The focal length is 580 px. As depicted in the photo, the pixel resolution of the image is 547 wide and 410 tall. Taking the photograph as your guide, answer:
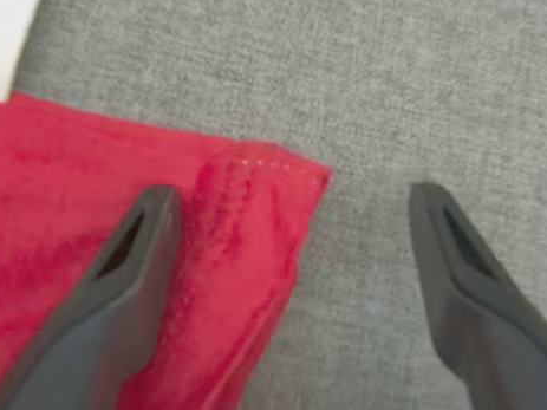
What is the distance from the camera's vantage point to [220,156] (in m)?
0.103

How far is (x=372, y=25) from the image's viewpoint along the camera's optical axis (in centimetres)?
11.7

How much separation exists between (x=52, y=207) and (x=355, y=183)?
0.054 meters

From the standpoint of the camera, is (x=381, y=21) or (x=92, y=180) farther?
(x=381, y=21)

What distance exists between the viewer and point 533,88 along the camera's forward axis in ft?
0.400

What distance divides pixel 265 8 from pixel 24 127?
5.1 cm

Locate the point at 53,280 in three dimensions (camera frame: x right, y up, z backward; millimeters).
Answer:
(-35, -12, -93)

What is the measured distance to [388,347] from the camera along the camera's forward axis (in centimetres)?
10.8

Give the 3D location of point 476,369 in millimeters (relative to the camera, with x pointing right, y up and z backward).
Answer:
(28, -23, -83)

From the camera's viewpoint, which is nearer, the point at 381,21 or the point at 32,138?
the point at 32,138

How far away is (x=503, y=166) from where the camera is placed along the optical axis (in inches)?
4.63

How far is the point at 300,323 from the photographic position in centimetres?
10.6

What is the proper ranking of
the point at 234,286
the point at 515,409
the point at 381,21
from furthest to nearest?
the point at 381,21 > the point at 234,286 > the point at 515,409

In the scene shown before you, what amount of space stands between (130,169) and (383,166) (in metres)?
0.048

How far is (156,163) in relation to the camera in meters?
0.100

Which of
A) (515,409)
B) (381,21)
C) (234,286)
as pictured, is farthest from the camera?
(381,21)

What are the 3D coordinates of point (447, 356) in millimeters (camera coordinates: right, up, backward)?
(27, -23, -91)

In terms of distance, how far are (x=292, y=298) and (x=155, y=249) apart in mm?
31

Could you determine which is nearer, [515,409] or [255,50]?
[515,409]

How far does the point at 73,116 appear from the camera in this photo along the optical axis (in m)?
0.101

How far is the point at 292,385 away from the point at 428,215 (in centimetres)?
3.8

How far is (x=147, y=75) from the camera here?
10.7cm

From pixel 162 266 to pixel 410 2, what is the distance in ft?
0.250
